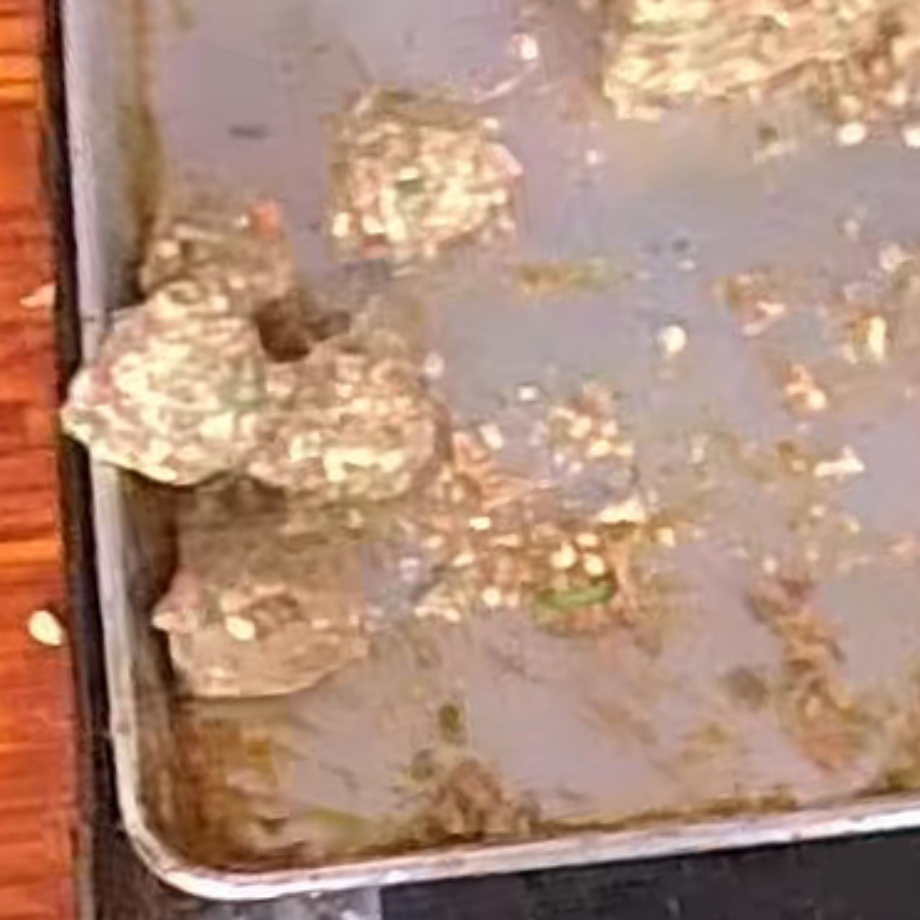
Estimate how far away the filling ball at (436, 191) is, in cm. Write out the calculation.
Opposite edges: (331, 178), (521, 178)
Actual span ≈ 6.7 cm
Apparent span = 521 - 331 = 190 px
Focal length ≈ 1760 px
Distance from the camera = focal length × actual span / apparent span = 1760 × 6.7 / 190 = 62.1 cm
